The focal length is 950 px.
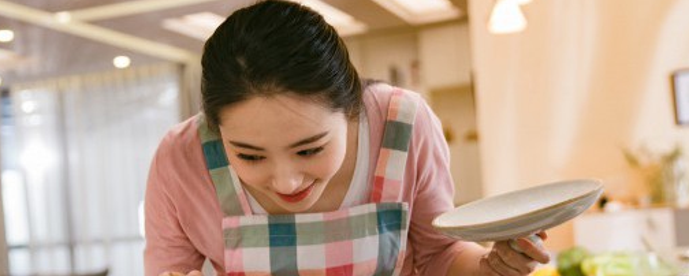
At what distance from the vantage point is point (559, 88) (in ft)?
16.0

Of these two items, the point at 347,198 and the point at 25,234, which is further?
the point at 25,234

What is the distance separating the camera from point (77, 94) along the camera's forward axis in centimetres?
794

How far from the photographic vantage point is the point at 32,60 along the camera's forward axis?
7.01 meters

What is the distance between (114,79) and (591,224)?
195 inches

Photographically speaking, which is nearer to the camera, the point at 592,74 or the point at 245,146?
the point at 245,146

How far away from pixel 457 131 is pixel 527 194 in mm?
5918

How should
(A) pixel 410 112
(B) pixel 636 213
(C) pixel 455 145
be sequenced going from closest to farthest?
(A) pixel 410 112
(B) pixel 636 213
(C) pixel 455 145

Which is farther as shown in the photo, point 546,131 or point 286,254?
point 546,131

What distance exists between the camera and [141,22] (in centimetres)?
635

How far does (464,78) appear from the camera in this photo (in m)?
6.96

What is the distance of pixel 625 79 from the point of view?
4.76 metres

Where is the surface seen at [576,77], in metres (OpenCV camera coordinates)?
(1.18, -0.31, 4.83)

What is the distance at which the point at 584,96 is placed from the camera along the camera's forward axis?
482 centimetres

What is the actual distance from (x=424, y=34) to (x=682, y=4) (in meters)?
2.72

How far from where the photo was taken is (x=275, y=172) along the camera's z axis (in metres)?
1.05

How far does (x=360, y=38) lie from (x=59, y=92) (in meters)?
2.59

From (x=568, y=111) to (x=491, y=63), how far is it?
0.46 m

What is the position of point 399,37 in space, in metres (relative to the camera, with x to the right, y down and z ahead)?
(0.43, -0.78, 7.34)

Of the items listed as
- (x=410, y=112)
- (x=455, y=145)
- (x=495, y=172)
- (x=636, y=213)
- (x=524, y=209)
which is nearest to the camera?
(x=524, y=209)

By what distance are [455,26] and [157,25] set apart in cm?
219

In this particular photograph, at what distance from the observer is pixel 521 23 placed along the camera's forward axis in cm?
367

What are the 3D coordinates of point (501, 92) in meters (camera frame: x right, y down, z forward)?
(0.81, -0.24, 4.90)
